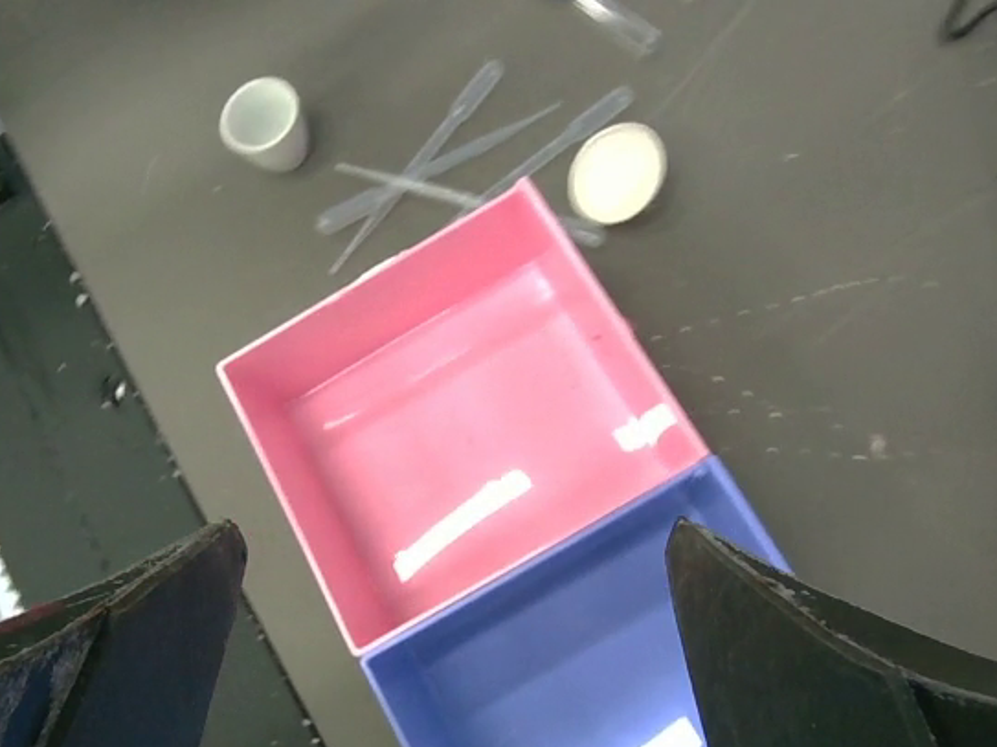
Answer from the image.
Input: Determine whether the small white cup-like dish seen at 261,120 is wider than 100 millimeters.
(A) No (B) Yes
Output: A
